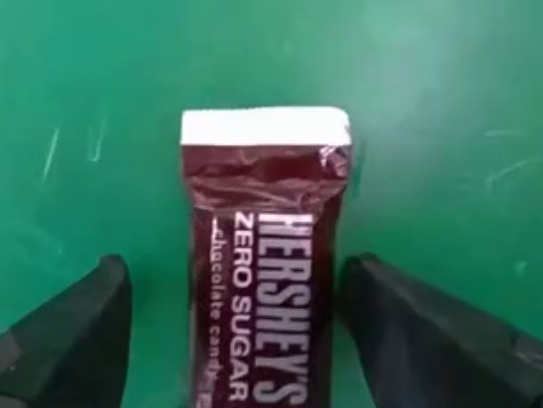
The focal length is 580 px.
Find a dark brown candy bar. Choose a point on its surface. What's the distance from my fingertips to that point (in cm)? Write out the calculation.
Where the fingertips would meet: at (244, 282), depth ≈ 11.0 cm
Dark brown candy bar: at (267, 156), depth ≈ 10.4 cm
Ahead = object depth - fingertip depth = 10.4 - 11.0 = -0.6 cm
Right of the fingertips ≈ 0.4 cm
Down from the fingertips ≈ -2.3 cm
Total distance = √(ahead² + right² + down²) = √((-0.6)² + 0.4² + (-2.3)²) = 2.4 cm
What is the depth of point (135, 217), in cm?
11.5
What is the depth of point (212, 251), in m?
0.104
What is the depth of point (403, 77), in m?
0.110
